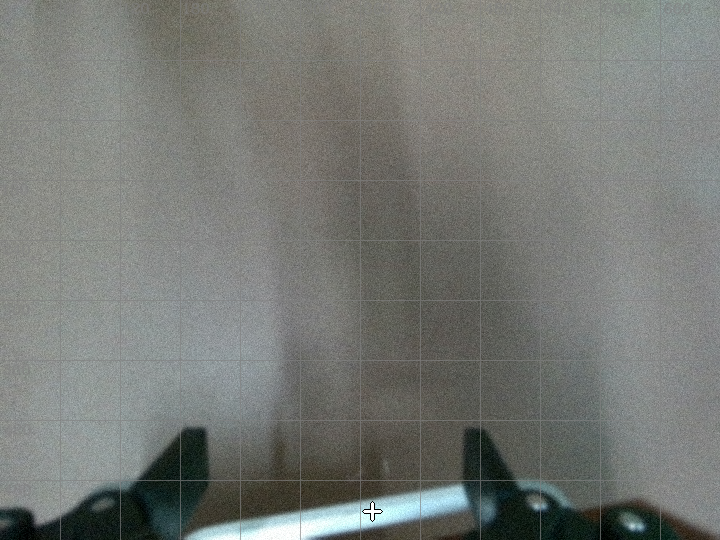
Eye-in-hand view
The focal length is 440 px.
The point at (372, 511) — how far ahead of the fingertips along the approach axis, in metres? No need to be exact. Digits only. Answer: 0.04
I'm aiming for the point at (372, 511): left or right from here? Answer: right
